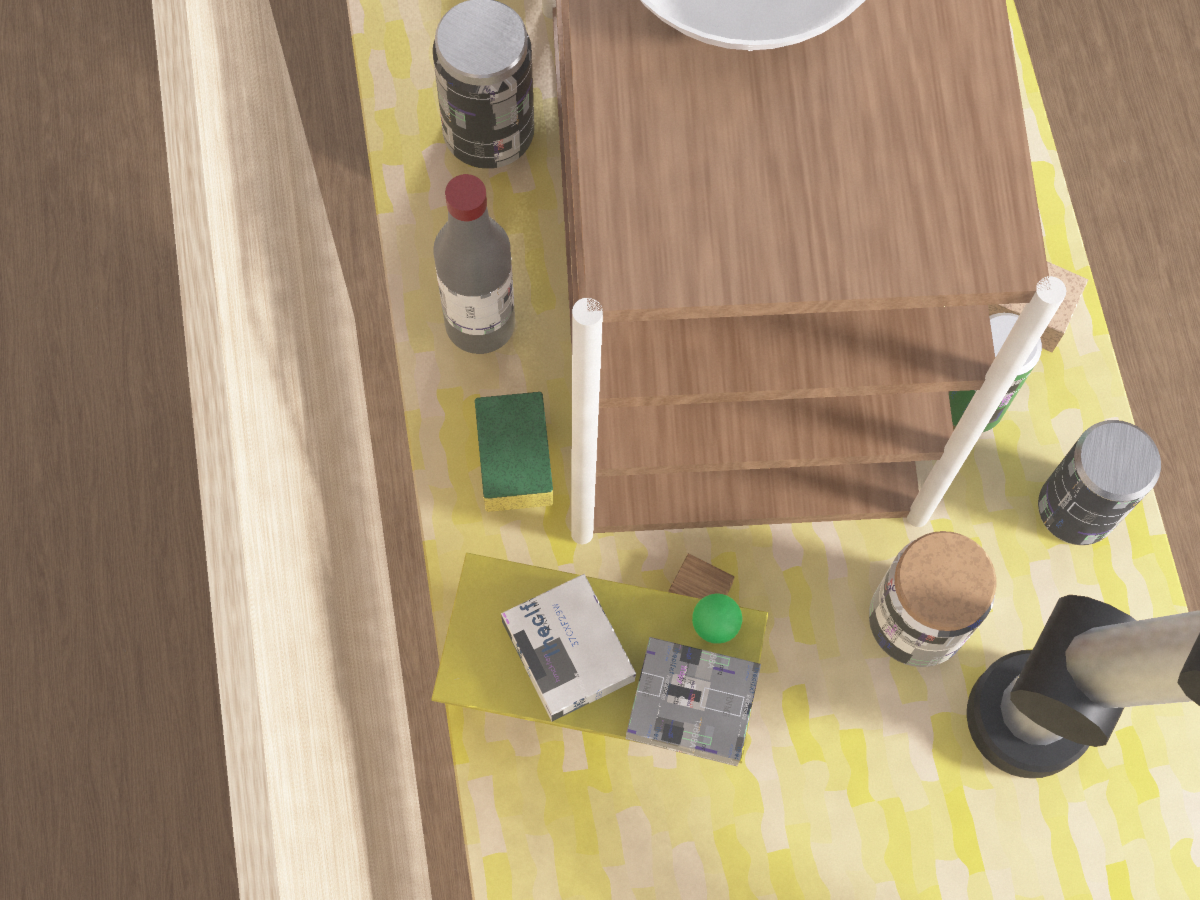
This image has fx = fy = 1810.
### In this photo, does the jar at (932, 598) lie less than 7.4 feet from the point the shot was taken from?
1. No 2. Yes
2

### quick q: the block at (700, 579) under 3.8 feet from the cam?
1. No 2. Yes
1

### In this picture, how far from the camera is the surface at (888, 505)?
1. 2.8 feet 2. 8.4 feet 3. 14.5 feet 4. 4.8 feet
4

